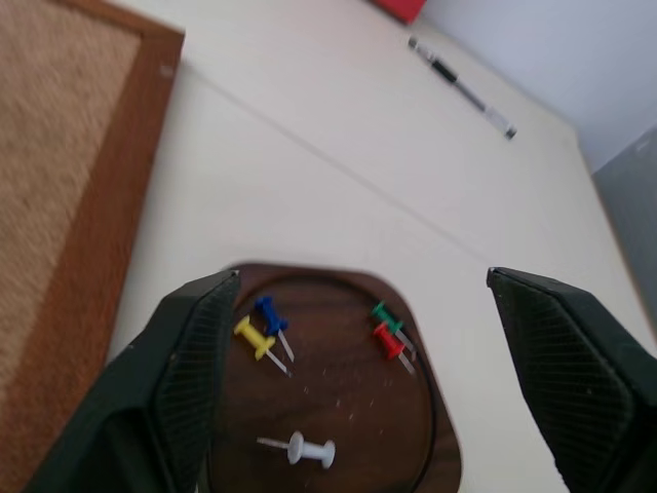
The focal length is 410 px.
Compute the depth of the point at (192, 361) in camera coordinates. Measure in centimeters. It's 6.8 cm away.
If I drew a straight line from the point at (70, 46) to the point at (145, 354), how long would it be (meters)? The distance is about 0.165 m.
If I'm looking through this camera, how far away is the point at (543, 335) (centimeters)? 7.7 cm.
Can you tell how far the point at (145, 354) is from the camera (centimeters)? The depth is 6.3 cm.
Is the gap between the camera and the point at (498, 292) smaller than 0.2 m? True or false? True
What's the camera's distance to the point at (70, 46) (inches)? Approximately 6.5 in.
